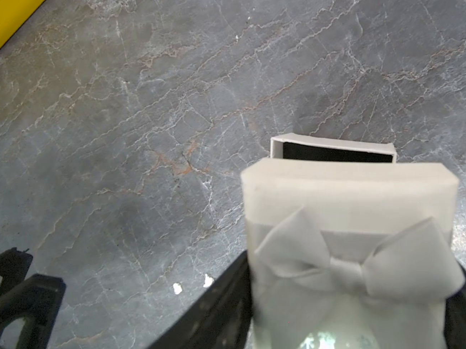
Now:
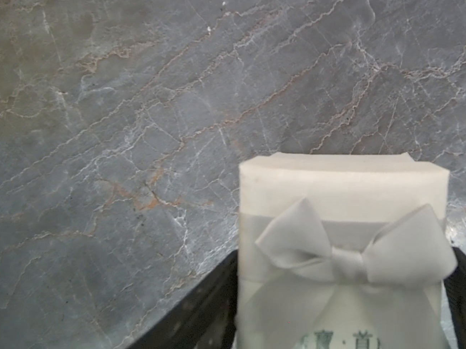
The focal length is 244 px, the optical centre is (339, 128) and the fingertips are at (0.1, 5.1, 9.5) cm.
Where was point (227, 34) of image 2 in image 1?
[250, 41]
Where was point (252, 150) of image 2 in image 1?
[265, 131]
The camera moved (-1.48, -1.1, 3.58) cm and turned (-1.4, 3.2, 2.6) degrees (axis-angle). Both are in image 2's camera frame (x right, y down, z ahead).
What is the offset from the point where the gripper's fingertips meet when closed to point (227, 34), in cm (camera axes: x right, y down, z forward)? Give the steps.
Same point in image 1: (250, 41)
Lens distortion: small
With the camera's turn undone = (250, 41) rotated by (1.4, -3.2, -2.6) degrees = (229, 37)
Shift in y = 37 − 34 = 3 px, too small to triangulate
Depth by eye ≈ 13.3 cm
Right of the camera ≈ -6.1 cm
Down from the camera ≈ -4.8 cm
From the fingertips = (right, down, depth) − fingertips = (-6.1, -4.8, 13.3) − (0.1, 5.1, 9.5) = (-6.2, -9.9, 3.8) cm
Between the fingers? no
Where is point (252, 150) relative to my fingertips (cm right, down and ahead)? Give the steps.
Same point in image 1: (265, 131)
Lens distortion: small
With the camera's turn undone = (265, 131) rotated by (1.4, -3.2, -2.6) degrees = (250, 129)
Shift in y = 129 − 150 = -21 px
Pixels from centre = 129 − 128 = 1 px
Depth = (focal length × move down − pixels from centre × move ahead) ÷ shift = (244 × (-1.1) − 1 × 3.58) ÷ (-21) = (-268.4 − 3.58) ÷ (-21) = -271.98 ÷ (-21) = 13.0 cm
Right of the camera = (x − centre x) × depth ÷ focal length = (252 − 339) × 13.0 ÷ 244 = -4.6 cm
Down from the camera = (y − centre y) × depth ÷ focal length = (150 − 128) × 13.0 ÷ 244 = 1.2 cm
From the fingertips = (right, down, depth) − fingertips = (-4.6, 1.2, 13.0) − (0.1, 5.1, 9.5) = (-4.7, -3.9, 3.5) cm
Between the fingers? no
